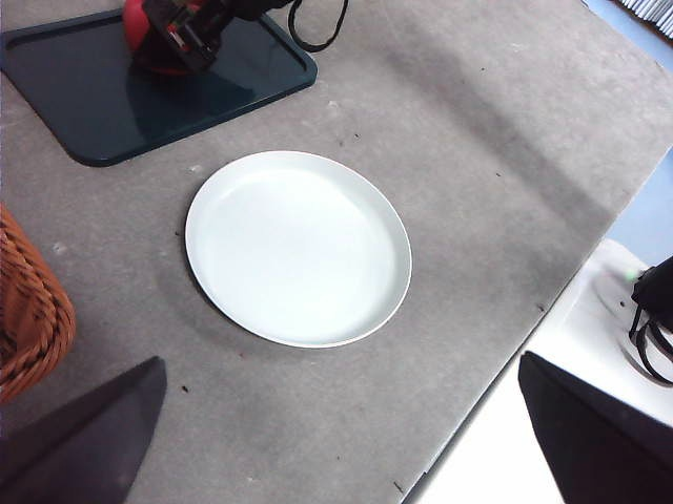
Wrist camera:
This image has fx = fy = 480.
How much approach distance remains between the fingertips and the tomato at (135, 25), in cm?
35.0 cm
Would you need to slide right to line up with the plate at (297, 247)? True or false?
False
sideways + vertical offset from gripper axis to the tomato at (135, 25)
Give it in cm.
Left 18.1 cm and up 11.0 cm
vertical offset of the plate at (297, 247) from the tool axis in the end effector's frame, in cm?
Down 6.6 cm
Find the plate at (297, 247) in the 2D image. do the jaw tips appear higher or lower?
Lower
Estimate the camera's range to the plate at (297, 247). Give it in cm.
40.3 cm
